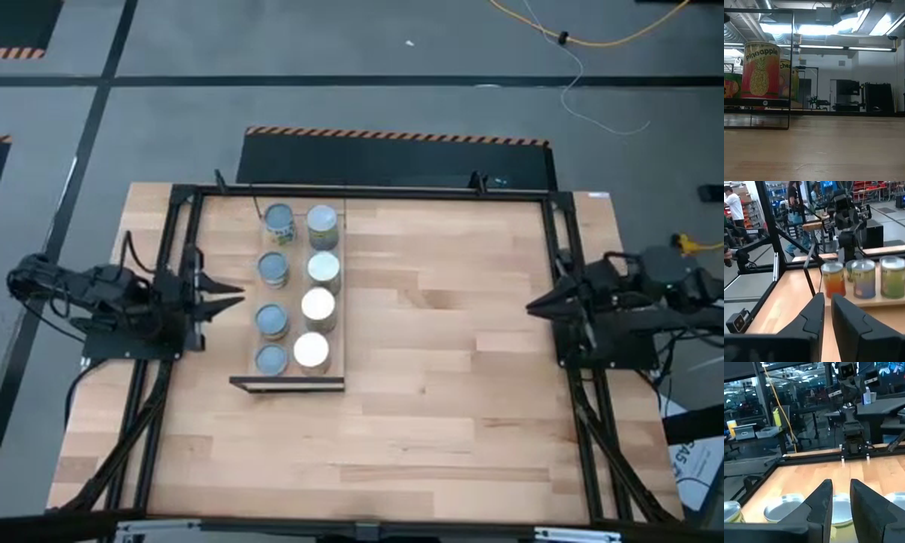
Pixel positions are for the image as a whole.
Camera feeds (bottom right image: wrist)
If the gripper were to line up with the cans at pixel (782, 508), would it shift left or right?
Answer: Left.
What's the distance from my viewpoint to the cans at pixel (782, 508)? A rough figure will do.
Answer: 28 cm.
